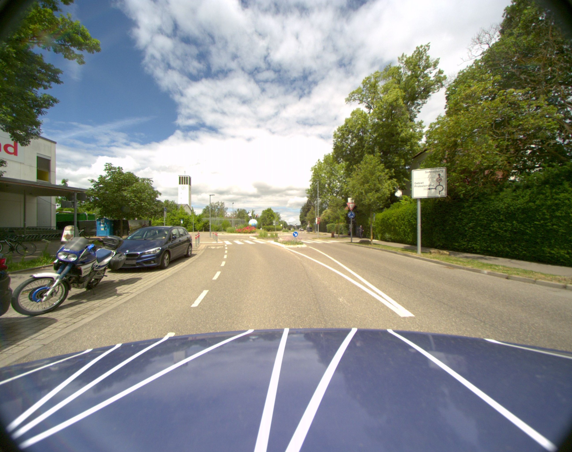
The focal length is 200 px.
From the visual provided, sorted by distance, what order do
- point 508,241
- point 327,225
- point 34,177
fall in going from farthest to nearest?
point 327,225
point 34,177
point 508,241

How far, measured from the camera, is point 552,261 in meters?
7.91

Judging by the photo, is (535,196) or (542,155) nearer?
(535,196)

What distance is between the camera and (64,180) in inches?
1069

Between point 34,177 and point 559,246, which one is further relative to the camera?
point 34,177

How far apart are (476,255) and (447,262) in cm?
463

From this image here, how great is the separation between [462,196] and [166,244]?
14924 mm

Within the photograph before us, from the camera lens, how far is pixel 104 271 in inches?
193

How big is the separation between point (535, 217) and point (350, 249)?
8.32 metres

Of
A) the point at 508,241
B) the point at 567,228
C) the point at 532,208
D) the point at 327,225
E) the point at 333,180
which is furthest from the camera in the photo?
the point at 333,180

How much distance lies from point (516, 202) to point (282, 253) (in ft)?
37.4

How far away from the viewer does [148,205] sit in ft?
63.5

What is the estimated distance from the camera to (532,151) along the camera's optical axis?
453 inches

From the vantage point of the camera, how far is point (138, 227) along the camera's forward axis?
2469 centimetres

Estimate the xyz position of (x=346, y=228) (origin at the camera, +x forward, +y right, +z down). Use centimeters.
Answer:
(3874, 1145, 9)

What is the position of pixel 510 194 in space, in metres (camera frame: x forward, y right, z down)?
(9.73, 10.81, -1.65)

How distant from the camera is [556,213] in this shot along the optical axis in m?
7.75

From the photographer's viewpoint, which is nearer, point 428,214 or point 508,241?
point 508,241

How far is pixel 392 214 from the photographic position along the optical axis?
793 inches

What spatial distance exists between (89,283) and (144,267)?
217 centimetres

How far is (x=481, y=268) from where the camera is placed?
741cm

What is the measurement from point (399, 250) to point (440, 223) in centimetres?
329

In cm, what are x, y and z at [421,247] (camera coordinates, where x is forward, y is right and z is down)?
(1480, 990, 145)
